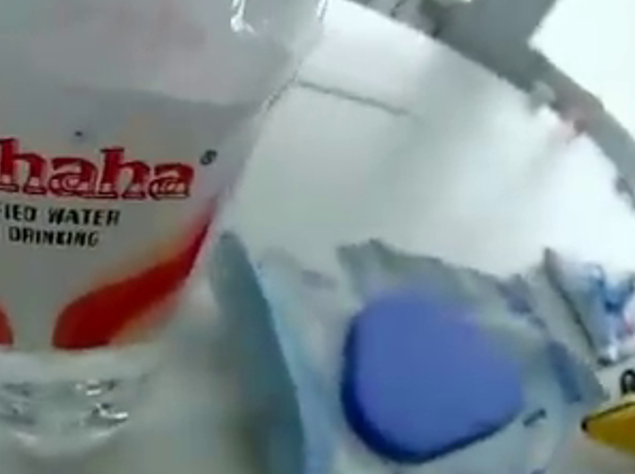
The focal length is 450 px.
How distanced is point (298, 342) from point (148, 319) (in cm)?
10.0

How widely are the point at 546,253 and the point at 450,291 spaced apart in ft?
0.599

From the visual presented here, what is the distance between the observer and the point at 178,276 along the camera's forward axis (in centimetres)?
6.7

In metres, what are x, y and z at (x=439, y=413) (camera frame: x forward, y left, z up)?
(0.166, -0.050, -0.068)

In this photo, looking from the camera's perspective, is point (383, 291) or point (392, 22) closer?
point (383, 291)

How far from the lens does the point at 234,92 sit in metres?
0.051

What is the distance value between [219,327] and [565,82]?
8.988 feet

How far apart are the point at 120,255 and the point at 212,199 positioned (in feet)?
0.048

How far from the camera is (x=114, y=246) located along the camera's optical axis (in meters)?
0.055

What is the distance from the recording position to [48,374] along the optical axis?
0.226 ft

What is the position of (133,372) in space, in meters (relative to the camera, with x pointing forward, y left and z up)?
(0.086, 0.038, -0.028)

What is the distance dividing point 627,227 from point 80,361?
0.986m

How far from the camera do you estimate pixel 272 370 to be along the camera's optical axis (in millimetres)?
148

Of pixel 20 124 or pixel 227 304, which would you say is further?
pixel 227 304

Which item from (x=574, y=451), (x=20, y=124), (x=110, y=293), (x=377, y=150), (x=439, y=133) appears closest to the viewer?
(x=20, y=124)

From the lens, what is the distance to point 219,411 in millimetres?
139

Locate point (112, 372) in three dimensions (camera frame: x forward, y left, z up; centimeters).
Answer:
(7.8, 4.0, -2.5)

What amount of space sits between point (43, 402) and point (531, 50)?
297.1 cm

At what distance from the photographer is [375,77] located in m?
0.511

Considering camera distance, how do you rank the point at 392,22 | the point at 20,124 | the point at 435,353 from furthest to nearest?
1. the point at 392,22
2. the point at 435,353
3. the point at 20,124

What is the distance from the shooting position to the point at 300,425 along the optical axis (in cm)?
13.2

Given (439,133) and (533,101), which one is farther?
(533,101)

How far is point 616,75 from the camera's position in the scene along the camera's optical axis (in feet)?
6.581
